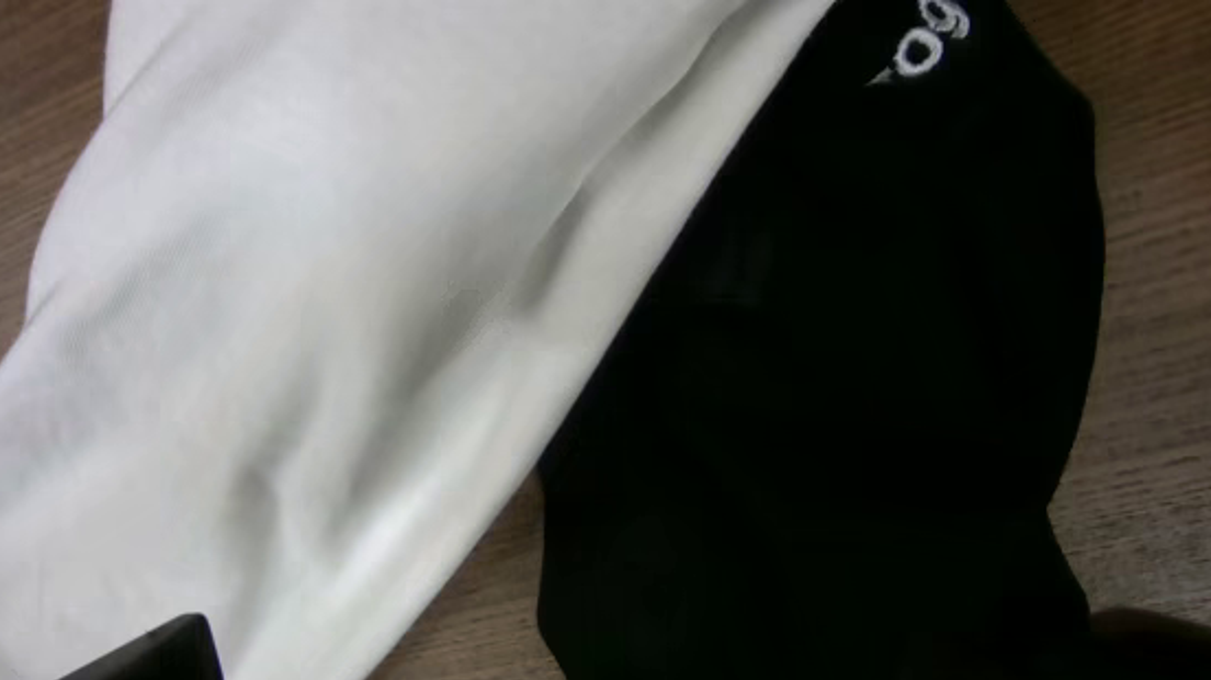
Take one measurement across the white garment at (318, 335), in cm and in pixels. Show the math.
Real size ≈ 14.2 cm
Opposite edges: (70, 176), (528, 470)
Apparent size = √((528 − 70)² + (470 − 176)²) = 544 px
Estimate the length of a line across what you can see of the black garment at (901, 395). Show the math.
Real size ≈ 11.3 cm
Opposite edges: (585, 390), (1081, 398)
Apparent size = √((1081 − 585)² + (398 − 390)²) = 496 px
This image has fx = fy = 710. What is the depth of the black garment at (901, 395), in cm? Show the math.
Depth = focal length × real size ÷ apparent size = 710 × 11.3 ÷ 496 = 16.2 cm
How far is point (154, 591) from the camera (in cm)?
20.4
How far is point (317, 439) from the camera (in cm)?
18.5
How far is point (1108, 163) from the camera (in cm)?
15.4
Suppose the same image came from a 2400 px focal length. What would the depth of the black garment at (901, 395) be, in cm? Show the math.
Depth = focal length × real size ÷ apparent size = 2400 × 11.3 ÷ 496 = 54.7 cm
